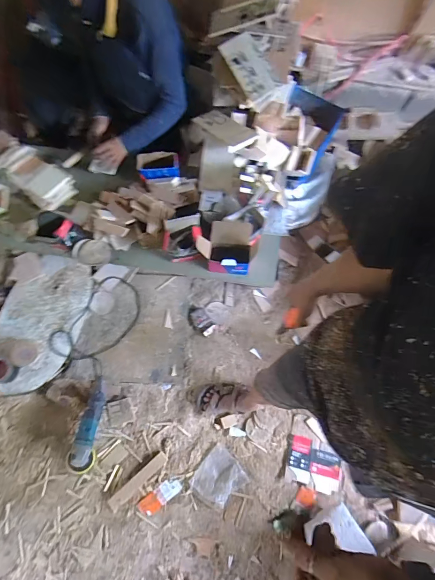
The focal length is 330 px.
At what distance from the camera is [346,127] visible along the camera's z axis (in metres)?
1.633

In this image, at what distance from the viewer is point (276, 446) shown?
1.300 meters

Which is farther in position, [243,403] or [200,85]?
[200,85]

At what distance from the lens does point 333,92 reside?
64.27 inches

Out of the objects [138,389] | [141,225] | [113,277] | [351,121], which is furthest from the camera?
[351,121]

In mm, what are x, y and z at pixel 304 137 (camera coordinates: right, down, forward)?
(370, -646, 1406)

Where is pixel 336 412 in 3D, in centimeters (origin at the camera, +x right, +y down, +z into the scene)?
(17.0, 17.4, 47.2)

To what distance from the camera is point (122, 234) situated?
1.187 meters

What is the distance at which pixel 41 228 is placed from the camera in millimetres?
1217

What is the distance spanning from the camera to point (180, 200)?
1209mm

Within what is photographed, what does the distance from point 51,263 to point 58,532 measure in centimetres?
105.9

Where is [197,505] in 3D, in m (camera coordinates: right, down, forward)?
(-0.076, 0.806, 1.242)

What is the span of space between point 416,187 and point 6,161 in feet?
5.020

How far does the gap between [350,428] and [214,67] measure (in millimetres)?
1340

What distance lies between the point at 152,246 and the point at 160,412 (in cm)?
65.7

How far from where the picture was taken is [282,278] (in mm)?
1515

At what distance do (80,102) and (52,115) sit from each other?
1.021ft

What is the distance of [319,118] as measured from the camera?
5.087 feet

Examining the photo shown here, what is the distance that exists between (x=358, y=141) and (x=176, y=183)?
1.011m

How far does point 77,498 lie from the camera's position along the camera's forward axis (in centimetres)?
124.4

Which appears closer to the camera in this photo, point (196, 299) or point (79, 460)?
point (79, 460)

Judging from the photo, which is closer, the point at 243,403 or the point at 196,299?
the point at 243,403

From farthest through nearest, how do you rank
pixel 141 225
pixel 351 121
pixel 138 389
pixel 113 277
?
pixel 351 121
pixel 113 277
pixel 138 389
pixel 141 225
